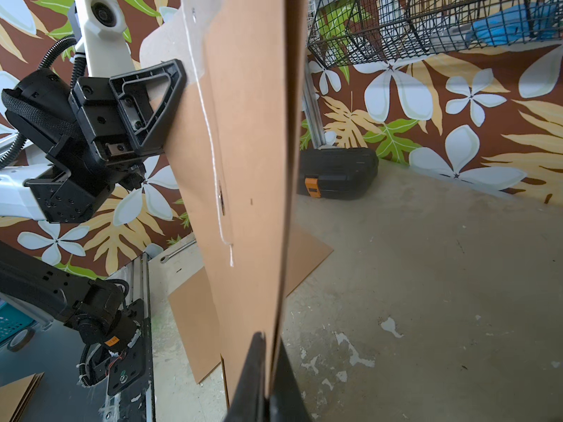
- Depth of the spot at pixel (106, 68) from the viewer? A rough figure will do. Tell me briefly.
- Close to 0.22 meters.
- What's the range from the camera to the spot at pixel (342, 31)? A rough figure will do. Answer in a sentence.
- It's 0.60 meters away.
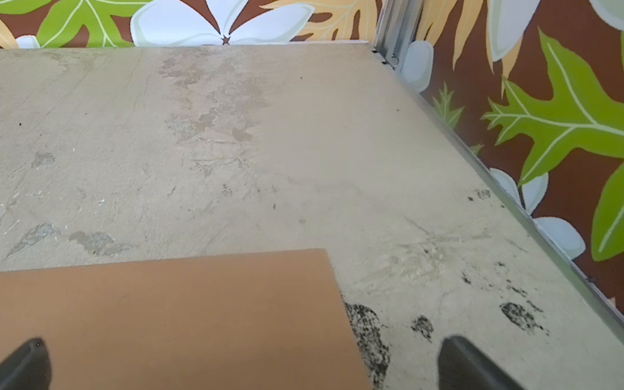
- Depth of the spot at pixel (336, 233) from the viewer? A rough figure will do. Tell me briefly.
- Close to 0.28 meters.
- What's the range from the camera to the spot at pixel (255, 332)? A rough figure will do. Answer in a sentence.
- It's 0.22 meters away.
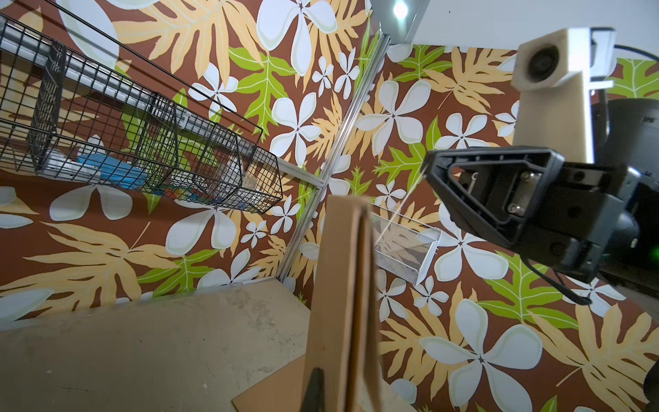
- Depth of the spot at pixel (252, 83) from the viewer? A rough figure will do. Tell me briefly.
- Close to 0.51 meters.
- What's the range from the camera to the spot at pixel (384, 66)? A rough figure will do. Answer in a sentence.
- It's 0.83 meters away.
